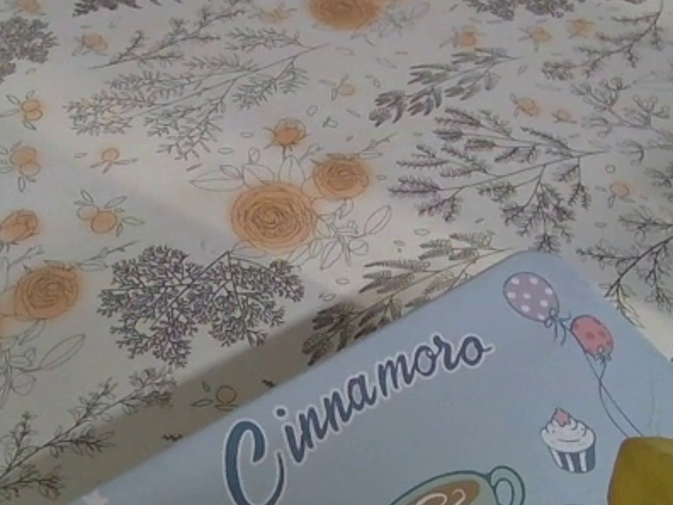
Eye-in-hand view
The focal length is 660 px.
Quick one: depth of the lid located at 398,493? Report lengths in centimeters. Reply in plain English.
Roughly 16.6 centimetres from the viewpoint.
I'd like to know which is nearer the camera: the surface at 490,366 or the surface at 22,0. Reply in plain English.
The surface at 490,366 is closer to the camera.
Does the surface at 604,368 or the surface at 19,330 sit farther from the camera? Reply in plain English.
That would be the surface at 19,330.
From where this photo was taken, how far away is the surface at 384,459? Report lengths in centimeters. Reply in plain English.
The surface at 384,459 sits about 17.0 centimetres away.
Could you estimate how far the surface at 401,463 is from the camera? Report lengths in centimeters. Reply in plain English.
I'd say 17.0 centimetres.
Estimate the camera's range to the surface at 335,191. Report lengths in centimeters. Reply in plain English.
I'd say 32.1 centimetres.
